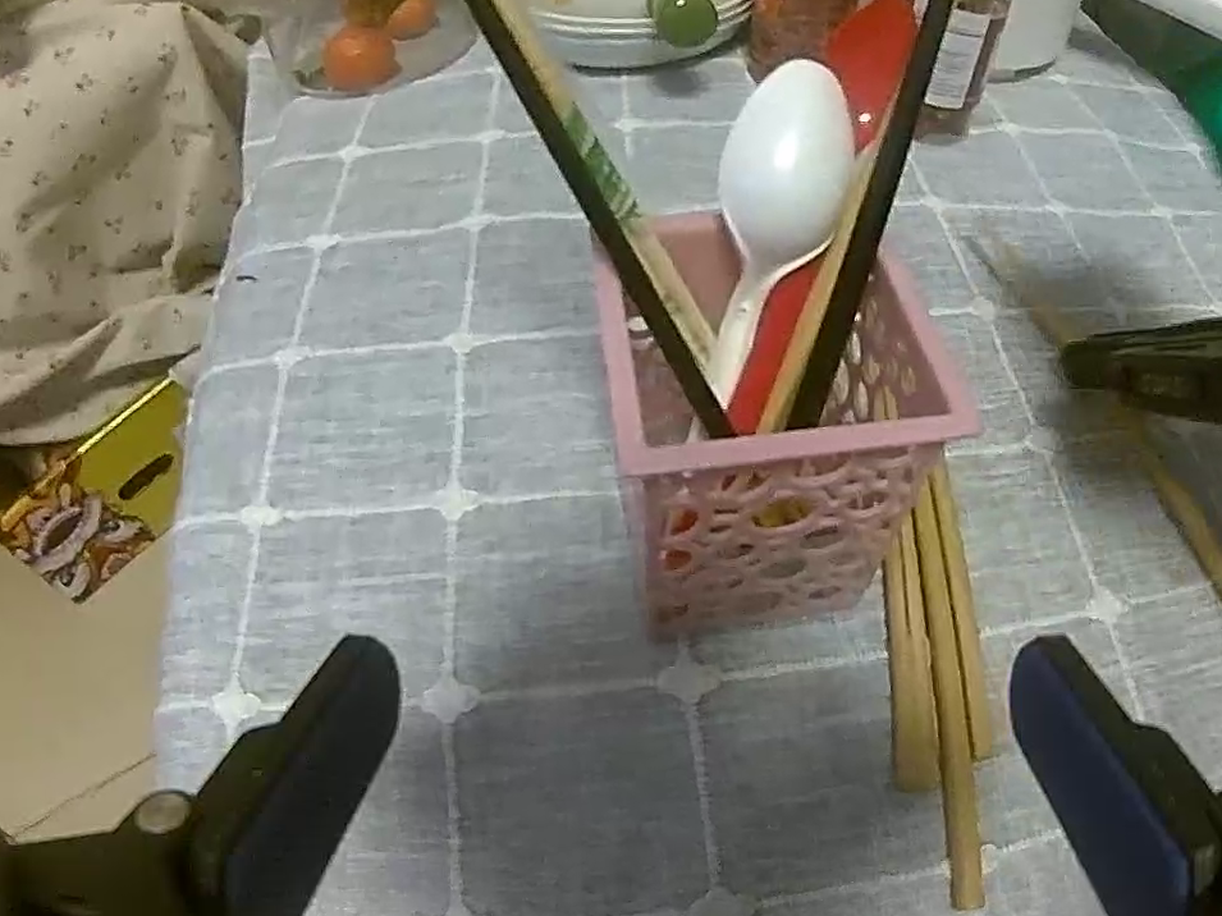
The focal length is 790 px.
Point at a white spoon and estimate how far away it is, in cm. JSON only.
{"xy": [788, 155], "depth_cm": 17.5}
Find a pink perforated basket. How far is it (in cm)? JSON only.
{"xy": [753, 530], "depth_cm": 18.2}
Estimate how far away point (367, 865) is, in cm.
18.1
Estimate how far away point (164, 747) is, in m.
0.192
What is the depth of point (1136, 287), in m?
0.335
